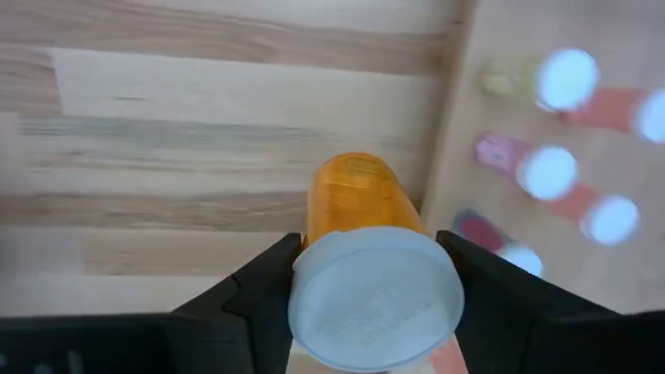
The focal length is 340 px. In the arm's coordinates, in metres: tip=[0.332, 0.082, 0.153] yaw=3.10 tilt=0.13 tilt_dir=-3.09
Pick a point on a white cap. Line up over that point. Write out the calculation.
White cap: at (377, 300)
Going straight down, the gripper lands at: (366, 248)
Error right in the picture ≈ -0.004 m
Error up in the picture ≈ 0.002 m
Picture right, in the arm's axes = (cos(yaw), sin(yaw)) = (cos(3.10), sin(3.10)) = (-0.999, 0.042)
Picture up, in the arm's axes = (-sin(yaw), cos(yaw)) = (-0.042, -0.999)
Move = error right * picture right + error up * picture up = -0.004 * (-0.999, 0.042) + 0.002 * (-0.042, -0.999) = (0.004, -0.002) m
New position = tip + move = (0.332, 0.082) + (0.004, -0.002) = (0.336, 0.080) m
Distance to move = sqrt(0.004^2 + (-0.002)^2) = 0.004 m
Lined up before the move (within 0.02 m)? 0.004 < 0.02, so yes
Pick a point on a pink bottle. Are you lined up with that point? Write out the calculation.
Pink bottle: at (624, 109)
Going straight down, the gripper lands at: (366, 248)
Error right in the picture ≈ 0.148 m
Error up in the picture ≈ 0.036 m
Picture right, in the arm's axes = (cos(yaw), sin(yaw)) = (cos(3.10), sin(3.10)) = (-0.999, 0.042)
Picture up, in the arm's axes = (-sin(yaw), cos(yaw)) = (-0.042, -0.999)
Move = error right * picture right + error up * picture up = 0.148 * (-0.999, 0.042) + 0.036 * (-0.042, -0.999) = (-0.149, -0.030) m
New position = tip + move = (0.332, 0.082) + (-0.149, -0.030) = (0.183, 0.052) m
Distance to move = sqrt((-0.149)^2 + (-0.030)^2) = 0.152 m
Lined up (within 0.02 m)? 0.152 >= 0.02, so no
